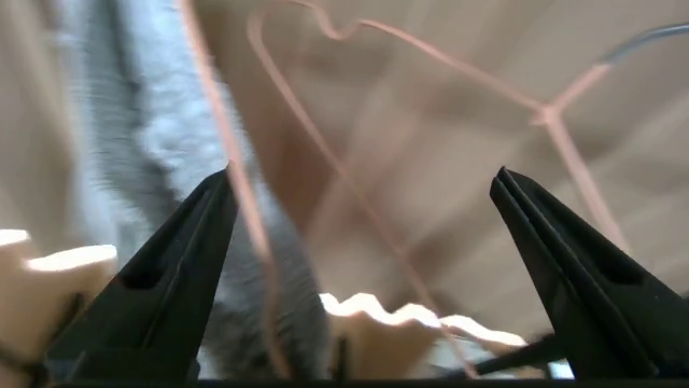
Input: please estimate depth for the spot at [50, 328]
a: 0.439m
b: 0.788m
Output: b: 0.788m
Input: Nearer to camera: the spot at [546, 134], or the spot at [61, 319]?
a: the spot at [546, 134]
b: the spot at [61, 319]
Output: a: the spot at [546, 134]
Input: what is distance between the spot at [61, 319] and the spot at [546, 134]
a: 0.617m
b: 1.058m
Output: b: 1.058m
